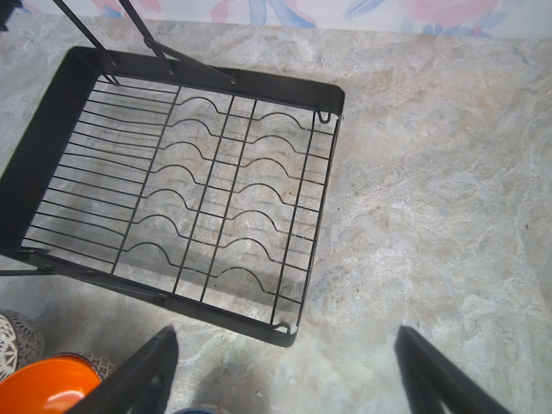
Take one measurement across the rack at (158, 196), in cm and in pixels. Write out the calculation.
Actual size ≈ 41.5 cm
Edge pixels: (29, 124), (323, 206)
Size in the image = √((323 − 29)² + (206 − 124)²) = 305 px
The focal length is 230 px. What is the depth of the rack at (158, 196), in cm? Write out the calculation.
Depth = focal length × actual size / size in the image = 230 × 41.5 / 305 = 31.3 cm
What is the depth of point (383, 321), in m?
0.28
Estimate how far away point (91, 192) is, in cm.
35.6
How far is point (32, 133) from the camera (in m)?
0.32
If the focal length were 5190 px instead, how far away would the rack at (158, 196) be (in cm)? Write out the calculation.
Depth = focal length × actual size / size in the image = 5190 × 41.5 / 305 = 706.2 cm
